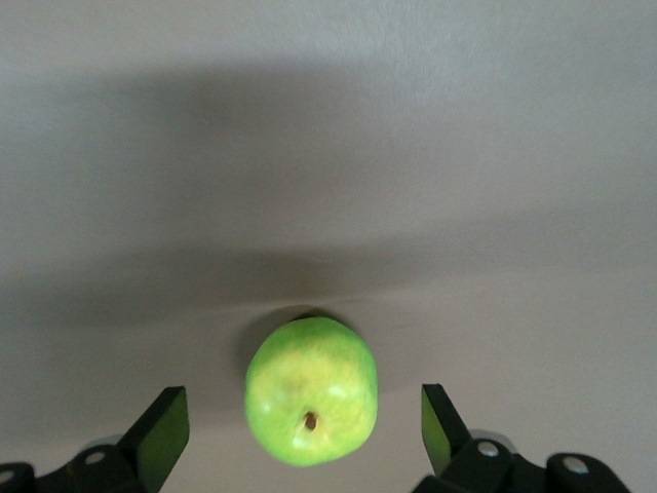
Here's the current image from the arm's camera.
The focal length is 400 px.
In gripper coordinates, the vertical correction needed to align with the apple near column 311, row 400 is 1 inch down.
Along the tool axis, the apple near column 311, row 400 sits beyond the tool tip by 2 inches.
